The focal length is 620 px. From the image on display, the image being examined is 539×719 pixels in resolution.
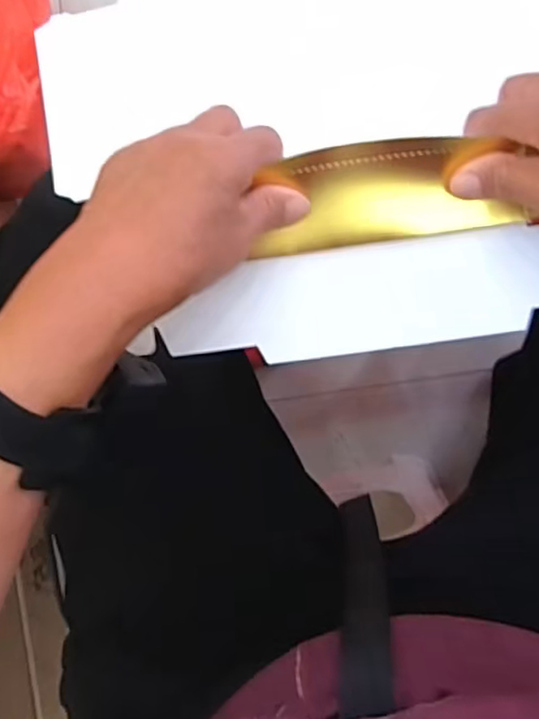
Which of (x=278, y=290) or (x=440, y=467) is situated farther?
(x=440, y=467)

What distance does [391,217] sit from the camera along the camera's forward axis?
0.355 m

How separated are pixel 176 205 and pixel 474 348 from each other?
60.9 centimetres

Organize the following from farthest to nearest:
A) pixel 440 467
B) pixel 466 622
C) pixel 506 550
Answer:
pixel 440 467, pixel 506 550, pixel 466 622

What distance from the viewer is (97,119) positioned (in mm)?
376

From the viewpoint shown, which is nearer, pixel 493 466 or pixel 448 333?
pixel 448 333

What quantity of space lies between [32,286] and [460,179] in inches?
9.00

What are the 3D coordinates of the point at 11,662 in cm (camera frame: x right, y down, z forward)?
(-23.4, 26.6, 62.2)

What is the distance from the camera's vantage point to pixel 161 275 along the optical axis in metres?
0.259

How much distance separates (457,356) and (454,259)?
46.5cm

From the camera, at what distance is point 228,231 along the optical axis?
0.943 feet

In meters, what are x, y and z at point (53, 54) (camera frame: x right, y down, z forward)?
(-0.136, -0.193, 0.362)

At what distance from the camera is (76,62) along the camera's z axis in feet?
1.189

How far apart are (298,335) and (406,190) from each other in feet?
0.346

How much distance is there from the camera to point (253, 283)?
359 mm

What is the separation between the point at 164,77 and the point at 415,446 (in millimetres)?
592

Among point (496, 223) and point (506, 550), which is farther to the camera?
point (506, 550)

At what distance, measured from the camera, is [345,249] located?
361 mm

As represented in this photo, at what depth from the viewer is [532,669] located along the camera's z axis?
31.4 centimetres

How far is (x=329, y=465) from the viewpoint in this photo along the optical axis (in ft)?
2.728

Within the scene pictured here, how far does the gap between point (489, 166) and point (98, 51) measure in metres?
0.247

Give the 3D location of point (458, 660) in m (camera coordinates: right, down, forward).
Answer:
(0.091, 0.139, 0.330)

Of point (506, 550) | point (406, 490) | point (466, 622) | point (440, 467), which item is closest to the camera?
point (466, 622)
